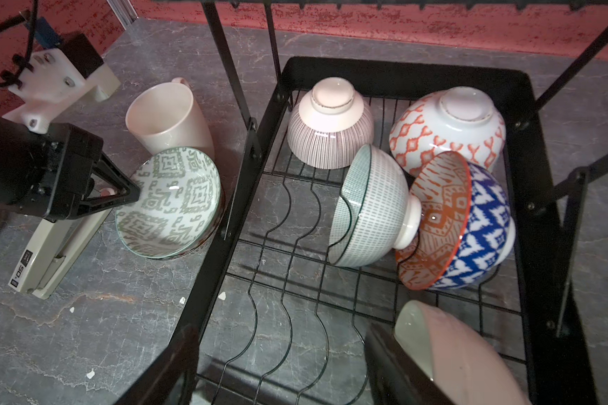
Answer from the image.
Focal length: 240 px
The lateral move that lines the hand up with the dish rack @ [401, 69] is 160 mm to the right.
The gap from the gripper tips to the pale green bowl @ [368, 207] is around 116 mm.
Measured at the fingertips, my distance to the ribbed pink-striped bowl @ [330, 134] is 222 mm.
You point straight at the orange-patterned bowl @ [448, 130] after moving 175 mm to the right and 42 mm up.
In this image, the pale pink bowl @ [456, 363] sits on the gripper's right.
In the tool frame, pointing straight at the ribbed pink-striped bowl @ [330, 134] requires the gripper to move up.
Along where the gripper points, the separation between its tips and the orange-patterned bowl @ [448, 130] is 181 mm.
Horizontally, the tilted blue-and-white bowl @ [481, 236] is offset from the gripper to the right.
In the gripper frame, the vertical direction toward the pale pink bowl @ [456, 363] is down.
